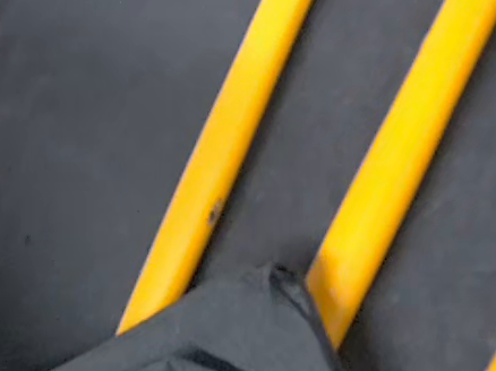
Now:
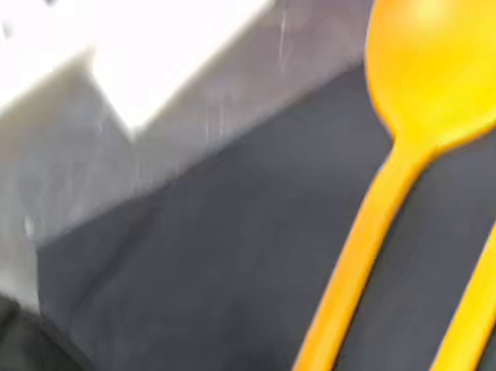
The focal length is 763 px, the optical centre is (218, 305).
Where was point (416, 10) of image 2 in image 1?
out of view
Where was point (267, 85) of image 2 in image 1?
out of view
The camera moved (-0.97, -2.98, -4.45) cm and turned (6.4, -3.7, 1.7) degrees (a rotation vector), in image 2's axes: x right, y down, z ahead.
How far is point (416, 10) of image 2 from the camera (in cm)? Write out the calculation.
In image 1: out of view, so can't triangulate
Depth by eye ≈ 16.4 cm
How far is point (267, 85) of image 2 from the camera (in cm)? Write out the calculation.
In image 1: out of view, so can't triangulate
Depth by eye ≈ 20.7 cm
